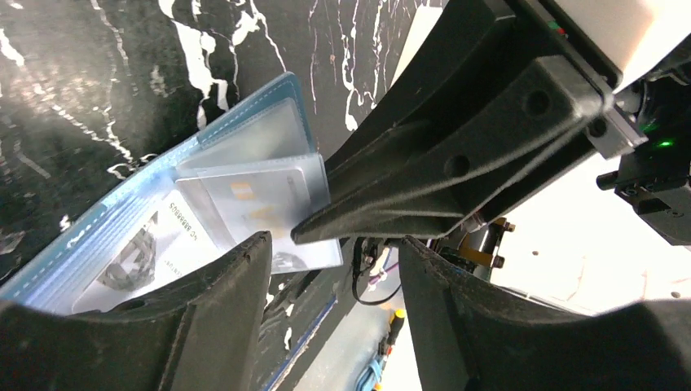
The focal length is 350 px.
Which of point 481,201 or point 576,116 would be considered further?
point 481,201

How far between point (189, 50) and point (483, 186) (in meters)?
0.131

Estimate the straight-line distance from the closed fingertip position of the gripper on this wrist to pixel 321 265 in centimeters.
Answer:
3.2

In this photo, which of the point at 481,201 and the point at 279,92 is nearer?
the point at 481,201

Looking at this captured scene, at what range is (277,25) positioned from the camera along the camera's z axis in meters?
0.182

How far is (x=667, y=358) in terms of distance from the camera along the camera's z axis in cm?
3.2

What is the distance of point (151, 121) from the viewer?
137mm

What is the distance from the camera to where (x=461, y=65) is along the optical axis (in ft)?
0.408

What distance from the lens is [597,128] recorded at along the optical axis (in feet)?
0.366

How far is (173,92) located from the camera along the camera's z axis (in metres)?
0.141

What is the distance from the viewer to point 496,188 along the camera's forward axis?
0.443ft

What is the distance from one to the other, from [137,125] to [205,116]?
0.108ft

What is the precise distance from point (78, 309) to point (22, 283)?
0.020m

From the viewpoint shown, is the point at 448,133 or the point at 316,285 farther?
the point at 316,285

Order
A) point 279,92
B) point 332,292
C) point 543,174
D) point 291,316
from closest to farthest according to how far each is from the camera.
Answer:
point 543,174, point 279,92, point 291,316, point 332,292

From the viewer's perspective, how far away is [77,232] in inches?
4.67

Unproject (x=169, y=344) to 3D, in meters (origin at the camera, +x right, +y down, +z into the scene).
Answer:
(-0.029, 0.025, 0.060)

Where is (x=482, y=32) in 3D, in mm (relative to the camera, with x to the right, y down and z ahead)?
(48, -55, 116)

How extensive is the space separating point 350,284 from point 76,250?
0.344 m

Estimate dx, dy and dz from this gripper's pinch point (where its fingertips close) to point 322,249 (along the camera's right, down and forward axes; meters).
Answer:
(-0.006, 0.007, 0.020)

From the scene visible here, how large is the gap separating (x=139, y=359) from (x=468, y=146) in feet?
0.348

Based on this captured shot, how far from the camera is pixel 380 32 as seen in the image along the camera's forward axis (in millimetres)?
293

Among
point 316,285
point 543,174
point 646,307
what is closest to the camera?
point 646,307

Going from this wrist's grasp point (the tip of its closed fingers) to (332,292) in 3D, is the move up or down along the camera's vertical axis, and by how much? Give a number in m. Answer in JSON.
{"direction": "down", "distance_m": 0.086}

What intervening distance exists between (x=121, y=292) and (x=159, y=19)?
103 millimetres

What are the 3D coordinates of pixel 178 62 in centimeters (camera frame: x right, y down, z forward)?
(-6.4, -5.4, 13.9)

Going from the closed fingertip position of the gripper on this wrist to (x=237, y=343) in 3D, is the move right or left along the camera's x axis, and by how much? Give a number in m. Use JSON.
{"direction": "left", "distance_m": 0.026}
